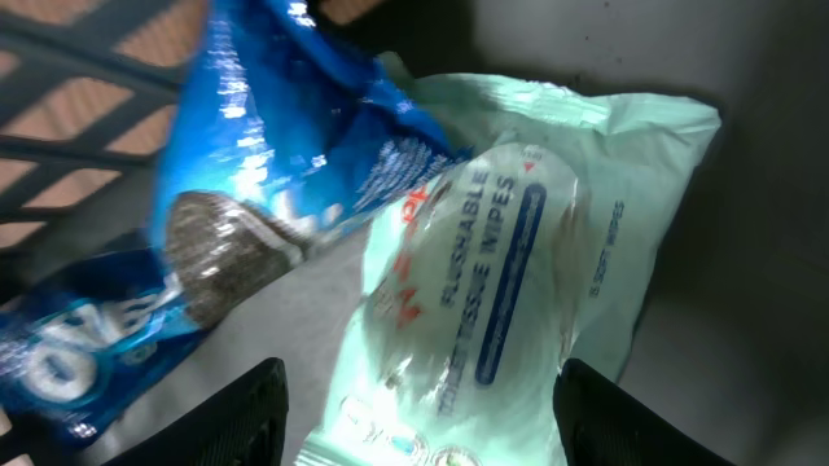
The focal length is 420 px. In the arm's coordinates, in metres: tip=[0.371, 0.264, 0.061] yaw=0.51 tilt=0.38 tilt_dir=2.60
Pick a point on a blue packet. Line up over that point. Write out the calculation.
Blue packet: at (87, 354)
Where the gripper would land: (418, 369)
Offset right in the picture ≈ -0.103 m
Offset up in the picture ≈ -0.008 m (measured in the arm's xy plane; from this camera angle, the point appears above the landing spot)
Picture right, in the arm's axes = (cos(yaw), sin(yaw)) = (cos(0.51), sin(0.51)) = (0.873, 0.488)
Picture up, in the arm's axes = (-sin(yaw), cos(yaw)) = (-0.488, 0.873)
Move = offset right × picture right + offset up × picture up = -0.103 × (0.873, 0.488) + (-0.008) × (-0.488, 0.873) = (-0.086, -0.057) m
Target = tip + move = (0.371, 0.264) + (-0.086, -0.057) = (0.285, 0.207) m
Distance to move = √((-0.086)² + (-0.057)²) = 0.103 m
Already lined up (within 0.02 m)? 0.103 ≥ 0.02, so no
